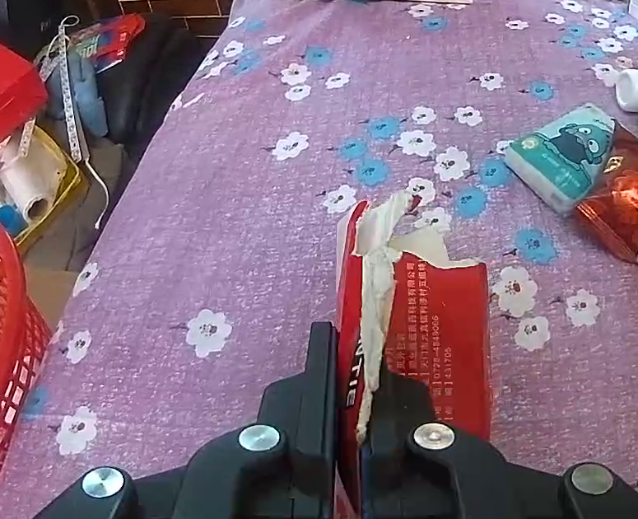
[request] How much distance lies between the teal packet near <564, 151> and pixel <135, 139>, point to point? Roughly is fine.
[reply] around 82 centimeters
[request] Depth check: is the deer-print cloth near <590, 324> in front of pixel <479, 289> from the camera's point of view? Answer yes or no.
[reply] No deer-print cloth in view, so I can't say.
[request] Where in the image do you see the purple flowered table, and how far from the camera (in cm)?
[reply] <267, 184>, 30 centimeters
[request] Find the red foil wrapper and give the pixel.
[reply] <621, 201>
[request] Is a torn red carton in the frame? Answer yes or no.
[reply] yes
